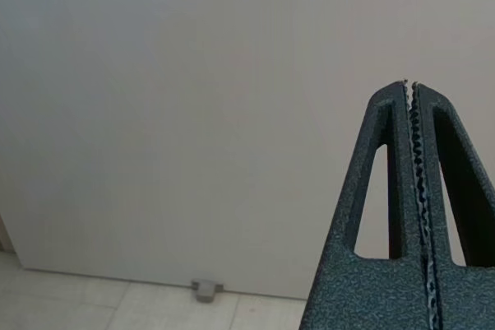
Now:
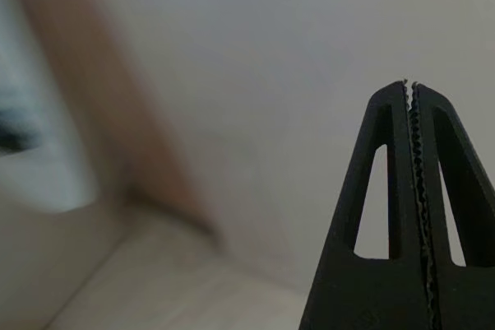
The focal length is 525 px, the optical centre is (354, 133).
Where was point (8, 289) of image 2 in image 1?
out of view
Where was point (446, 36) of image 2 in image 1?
out of view
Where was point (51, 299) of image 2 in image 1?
out of view
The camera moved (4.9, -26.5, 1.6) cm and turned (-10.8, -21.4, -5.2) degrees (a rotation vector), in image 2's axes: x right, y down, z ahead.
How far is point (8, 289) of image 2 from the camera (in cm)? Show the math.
In image 1: out of view, so can't triangulate
Depth ≈ 91.7 cm
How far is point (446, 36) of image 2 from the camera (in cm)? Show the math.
In image 1: out of view, so can't triangulate
Depth ≈ 40.1 cm
